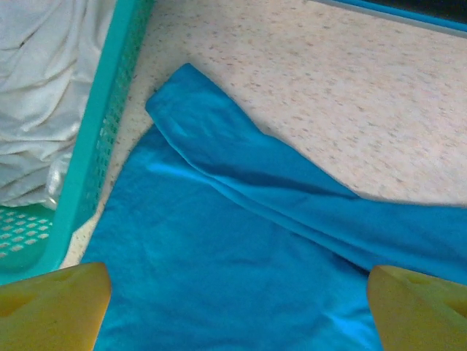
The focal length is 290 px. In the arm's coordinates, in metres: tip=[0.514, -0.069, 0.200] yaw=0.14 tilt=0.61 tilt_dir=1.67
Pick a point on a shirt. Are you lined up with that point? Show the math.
Shirt: pixel (218, 278)
Where the gripper would land if it went straight down: (233, 237)
Gap right in the image: about -0.014 m
Gap up in the image: about -0.039 m
Image right, in the arm's axes = (cos(yaw), sin(yaw)) = (cos(0.14), sin(0.14)) = (0.990, 0.140)
Image up, in the arm's axes = (-sin(yaw), cos(yaw)) = (-0.140, 0.990)
Move = gap right * image right + gap up * image up = -0.014 * (0.990, 0.140) + (-0.039) * (-0.140, 0.990) = (-0.008, -0.041) m
Goal = tip + move = (0.514, -0.069) + (-0.008, -0.041) = (0.506, -0.110) m
Distance to move = sqrt((-0.008)^2 + (-0.041)^2) = 0.042 m
Lined up (within 0.02 m)? 0.042 >= 0.02, so no
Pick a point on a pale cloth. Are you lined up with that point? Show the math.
Pale cloth: pixel (44, 88)
Where the gripper would land if it went straight down: (233, 237)
Gap right in the image: about -0.182 m
Gap up in the image: about 0.141 m
Image right, in the arm's axes = (cos(yaw), sin(yaw)) = (cos(0.14), sin(0.14)) = (0.990, 0.140)
Image up, in the arm's axes = (-sin(yaw), cos(yaw)) = (-0.140, 0.990)
Move = gap right * image right + gap up * image up = -0.182 * (0.990, 0.140) + 0.141 * (-0.140, 0.990) = (-0.200, 0.114) m
Goal = tip + move = (0.514, -0.069) + (-0.200, 0.114) = (0.314, 0.045) m
Distance to move = sqrt((-0.200)^2 + 0.114^2) = 0.230 m
Lined up (within 0.02 m)? 0.230 >= 0.02, so no
